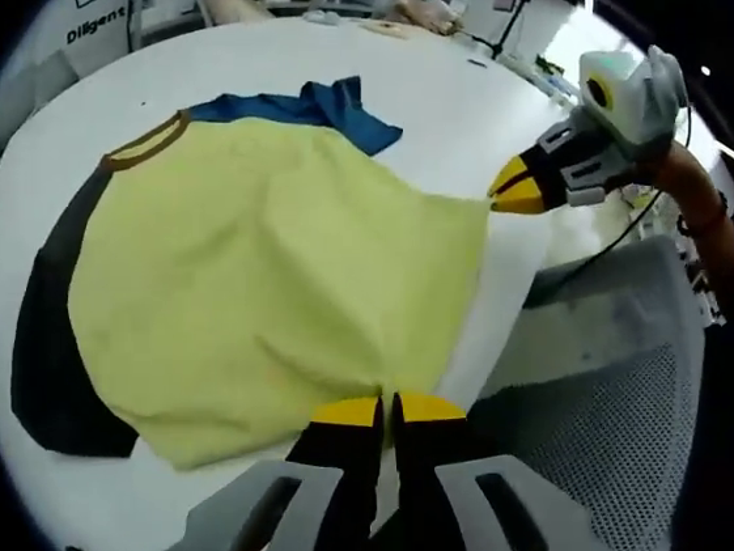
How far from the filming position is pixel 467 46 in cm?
126.2

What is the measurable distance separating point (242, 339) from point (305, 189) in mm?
149

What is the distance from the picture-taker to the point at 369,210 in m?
0.255

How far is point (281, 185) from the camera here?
0.802ft

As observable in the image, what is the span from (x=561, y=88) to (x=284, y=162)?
3.792 metres

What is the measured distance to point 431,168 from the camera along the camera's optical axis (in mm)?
321

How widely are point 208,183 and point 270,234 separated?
0.092m

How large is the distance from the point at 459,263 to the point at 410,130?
23.2 centimetres

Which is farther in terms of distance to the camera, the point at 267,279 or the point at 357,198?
the point at 357,198

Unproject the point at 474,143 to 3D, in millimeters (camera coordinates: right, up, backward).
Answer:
(175, 220, -399)

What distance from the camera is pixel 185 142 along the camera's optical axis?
245mm

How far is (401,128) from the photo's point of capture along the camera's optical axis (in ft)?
1.118

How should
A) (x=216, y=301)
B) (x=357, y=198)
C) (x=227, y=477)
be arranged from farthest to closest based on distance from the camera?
(x=357, y=198) > (x=216, y=301) > (x=227, y=477)

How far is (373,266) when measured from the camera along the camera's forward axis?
8.80 inches

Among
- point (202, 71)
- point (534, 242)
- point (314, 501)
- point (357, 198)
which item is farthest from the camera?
point (202, 71)

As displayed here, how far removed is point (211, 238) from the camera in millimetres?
199

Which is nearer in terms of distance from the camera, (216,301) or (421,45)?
(216,301)

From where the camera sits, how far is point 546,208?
177mm

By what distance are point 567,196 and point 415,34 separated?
4.551ft

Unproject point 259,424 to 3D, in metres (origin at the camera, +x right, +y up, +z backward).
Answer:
(-0.068, -0.091, -0.145)

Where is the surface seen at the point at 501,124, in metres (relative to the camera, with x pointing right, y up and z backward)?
(0.294, 0.335, -0.498)

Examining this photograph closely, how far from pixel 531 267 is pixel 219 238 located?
32.0cm
